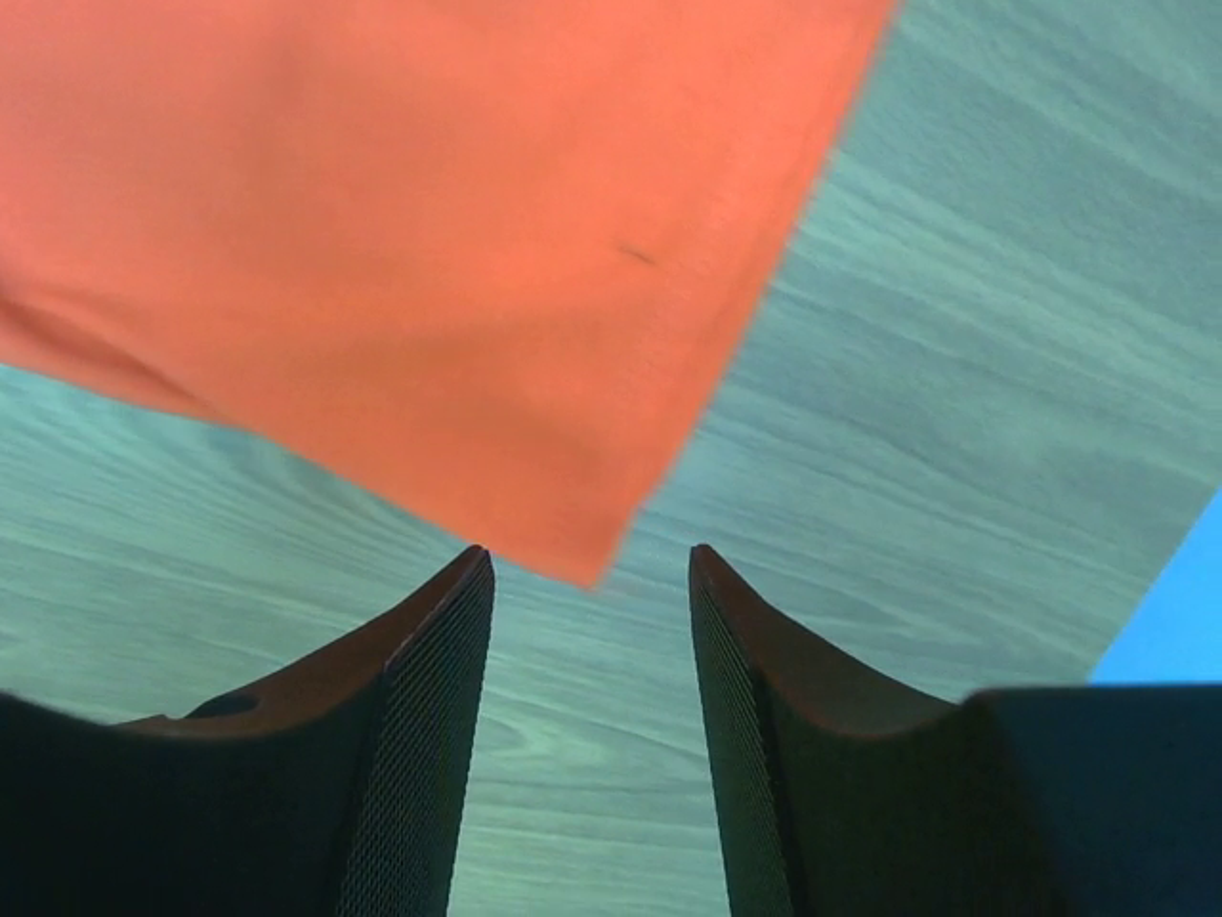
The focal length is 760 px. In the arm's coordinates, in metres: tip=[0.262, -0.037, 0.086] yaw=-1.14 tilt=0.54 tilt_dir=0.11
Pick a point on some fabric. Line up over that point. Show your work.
Fabric: pixel (447, 247)
Going straight down, the gripper lands at: (551, 447)
Offset right in the picture ≈ -0.024 m
Offset up in the picture ≈ 0.055 m
Picture right, in the arm's axes = (cos(yaw), sin(yaw)) = (cos(-1.14), sin(-1.14)) = (0.418, -0.909)
Picture up, in the arm's axes = (-sin(yaw), cos(yaw)) = (0.909, 0.418)
Move = offset right × picture right + offset up × picture up = -0.024 × (0.418, -0.909) + 0.055 × (0.909, 0.418) = (0.040, 0.045) m
New position = tip + move = (0.262, -0.037) + (0.040, 0.045) = (0.302, 0.008) m
Distance to move = √(0.040² + 0.045²) = 0.060 m
Lined up to begin with (within 0.02 m)? 0.060 ≥ 0.02, so no
